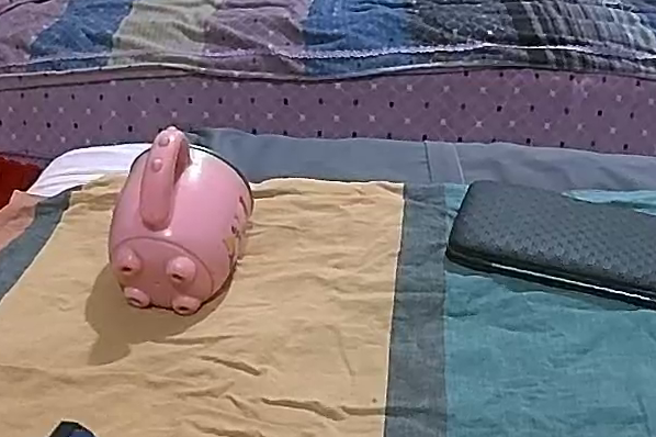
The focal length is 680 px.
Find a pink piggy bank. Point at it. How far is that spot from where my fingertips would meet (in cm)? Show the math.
Where the fingertips would meet: pixel (374, 416), depth: about 13.1 cm
Pink piggy bank: pixel (180, 239), depth: about 33.8 cm
Ahead = object depth - fingertip depth = 33.8 - 13.1 = 20.7 cm
Right of the fingertips: about -9.9 cm
Down from the fingertips: about -3.5 cm
Total distance = sqrt(ahead^2 + right^2 + down^2) = sqrt(20.7^2 + (-9.9)^2 + (-3.5)^2) = 23.2 cm
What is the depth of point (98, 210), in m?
0.444
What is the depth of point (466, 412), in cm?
30.2
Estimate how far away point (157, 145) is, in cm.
32.3
